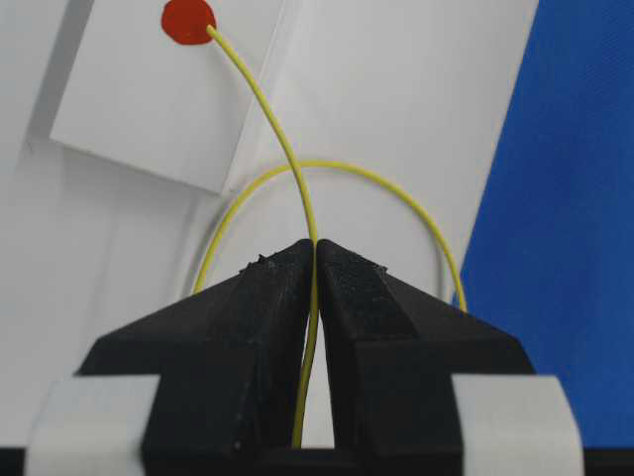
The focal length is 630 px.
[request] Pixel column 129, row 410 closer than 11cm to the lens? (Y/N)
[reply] Y
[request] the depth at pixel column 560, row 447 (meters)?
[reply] Estimated at 0.063m.
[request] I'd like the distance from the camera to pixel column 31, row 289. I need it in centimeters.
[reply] Maybe 20.7cm.
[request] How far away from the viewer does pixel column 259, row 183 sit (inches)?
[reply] 8.4in from the camera.
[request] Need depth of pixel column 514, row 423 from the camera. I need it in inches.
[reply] The depth is 2.5in.
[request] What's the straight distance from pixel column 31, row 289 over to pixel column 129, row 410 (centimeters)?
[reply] Straight line: 15.8cm.
